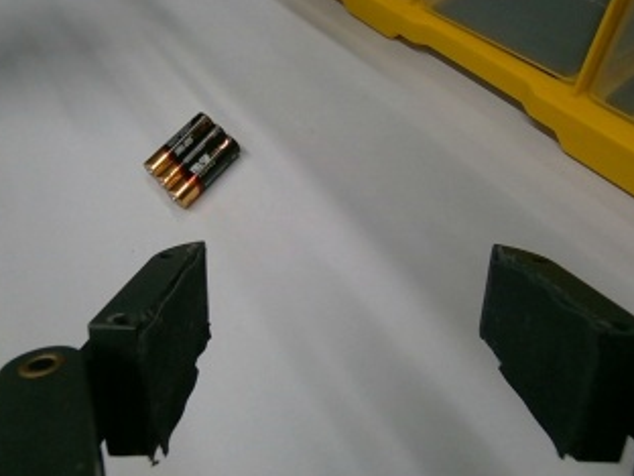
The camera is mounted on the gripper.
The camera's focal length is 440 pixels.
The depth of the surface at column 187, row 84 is 31.5 centimetres.
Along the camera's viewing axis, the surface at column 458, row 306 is 19.9 centimetres out.
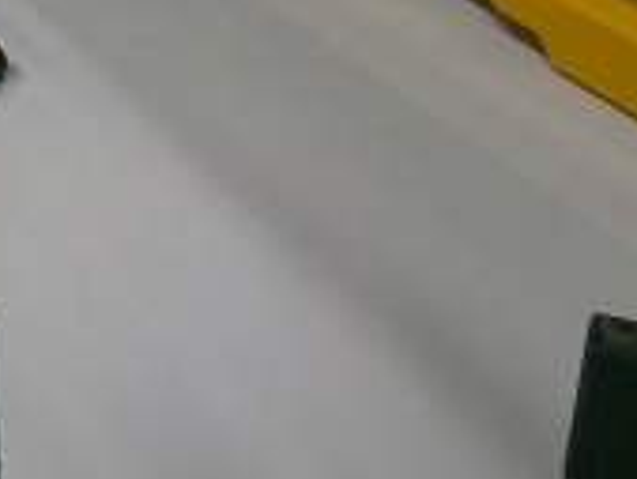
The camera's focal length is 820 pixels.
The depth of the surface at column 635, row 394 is 9.4 centimetres.
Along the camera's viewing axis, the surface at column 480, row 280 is 22.2 centimetres out.
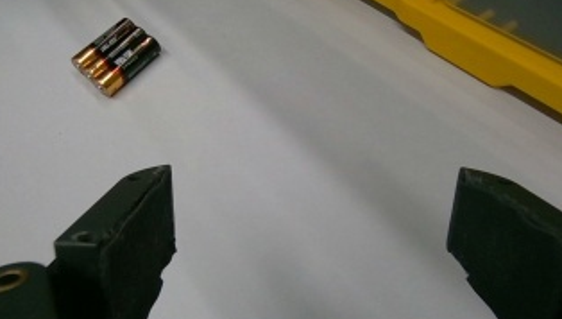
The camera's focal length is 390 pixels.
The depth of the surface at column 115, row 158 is 22.0 centimetres.
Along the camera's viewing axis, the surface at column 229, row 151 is 21.8 centimetres out.
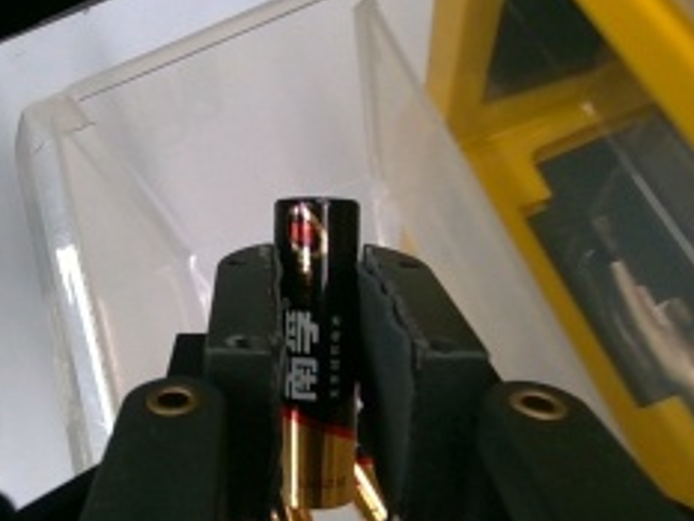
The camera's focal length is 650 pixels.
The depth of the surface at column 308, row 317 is 9.5 centimetres.
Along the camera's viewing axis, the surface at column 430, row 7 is 15.5 centimetres out.
